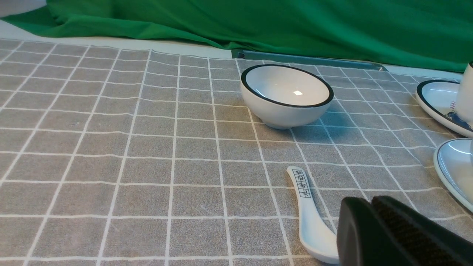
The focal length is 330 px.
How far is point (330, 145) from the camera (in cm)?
40.5
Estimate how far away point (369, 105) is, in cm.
50.9
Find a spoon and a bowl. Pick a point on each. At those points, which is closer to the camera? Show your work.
Spoon: at (317, 236), depth ≈ 27.8 cm
Bowl: at (286, 94), depth ≈ 43.9 cm
Comparison: 27.8 < 43.9
Closer: spoon
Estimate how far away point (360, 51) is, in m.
0.65
